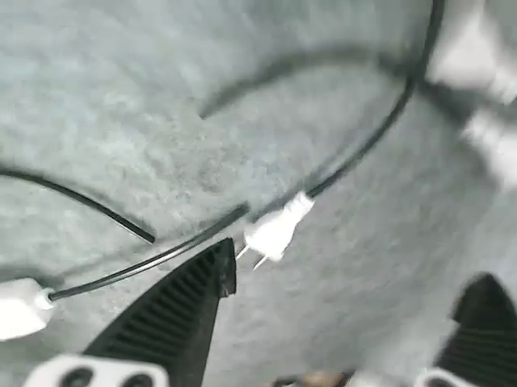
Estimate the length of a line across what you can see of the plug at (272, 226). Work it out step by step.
Actual span ≈ 2.1 cm
Edge pixels: (259, 219), (291, 238)
Span in the image = √((291 - 259)² + (238 - 219)²) = 37 px
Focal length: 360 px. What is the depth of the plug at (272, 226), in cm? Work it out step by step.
Distance from the camera = focal length × actual span / span in the image = 360 × 2.1 / 37 = 20.4 cm
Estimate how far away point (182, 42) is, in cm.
14.9
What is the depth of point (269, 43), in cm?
15.0
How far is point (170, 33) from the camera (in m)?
0.147
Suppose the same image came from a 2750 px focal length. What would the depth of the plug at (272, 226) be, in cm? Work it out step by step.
Distance from the camera = focal length × actual span / span in the image = 2750 × 2.1 / 37 = 156.1 cm
